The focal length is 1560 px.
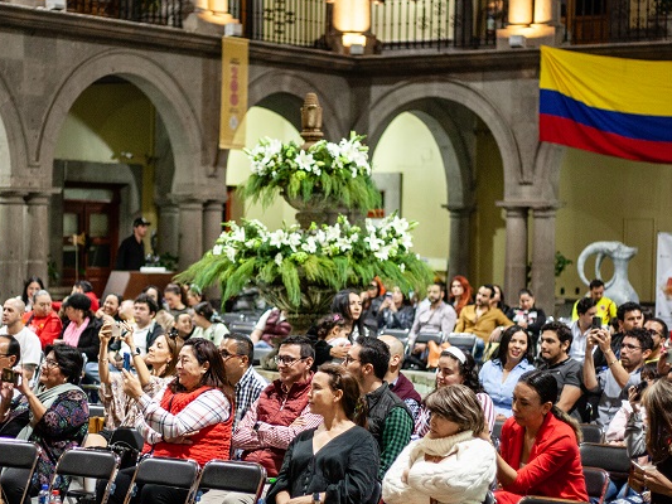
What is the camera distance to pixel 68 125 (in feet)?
72.0

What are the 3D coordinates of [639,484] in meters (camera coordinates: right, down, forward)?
(1.26, 0.96, 6.49)

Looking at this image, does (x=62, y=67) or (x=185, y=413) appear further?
(x=62, y=67)

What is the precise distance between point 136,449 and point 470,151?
55.3 ft

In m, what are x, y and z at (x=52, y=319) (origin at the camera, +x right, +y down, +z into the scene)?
(-2.34, 0.56, 12.81)

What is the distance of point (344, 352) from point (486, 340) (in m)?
7.00

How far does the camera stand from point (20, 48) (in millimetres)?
17756

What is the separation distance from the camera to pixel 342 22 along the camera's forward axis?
71.5 ft

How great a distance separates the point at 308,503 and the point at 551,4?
15.0m

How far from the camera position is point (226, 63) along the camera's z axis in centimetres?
1989

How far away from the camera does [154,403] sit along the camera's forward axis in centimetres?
790

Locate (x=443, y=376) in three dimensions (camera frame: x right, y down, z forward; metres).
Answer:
(0.54, 0.62, 7.86)

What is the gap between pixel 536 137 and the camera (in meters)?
20.7

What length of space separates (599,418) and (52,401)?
3.81m

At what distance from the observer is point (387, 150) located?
25.4 metres

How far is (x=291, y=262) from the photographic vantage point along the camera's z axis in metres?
10.4

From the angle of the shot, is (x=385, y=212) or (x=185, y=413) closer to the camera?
(x=185, y=413)

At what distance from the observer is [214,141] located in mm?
20043

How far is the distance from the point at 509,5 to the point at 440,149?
13.5 feet

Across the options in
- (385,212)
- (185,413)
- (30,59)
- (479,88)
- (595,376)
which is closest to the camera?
(185,413)

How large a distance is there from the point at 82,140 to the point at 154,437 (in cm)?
1493

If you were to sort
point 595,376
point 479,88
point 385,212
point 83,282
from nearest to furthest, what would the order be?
point 595,376 < point 83,282 < point 479,88 < point 385,212

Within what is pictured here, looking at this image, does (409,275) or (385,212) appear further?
(385,212)
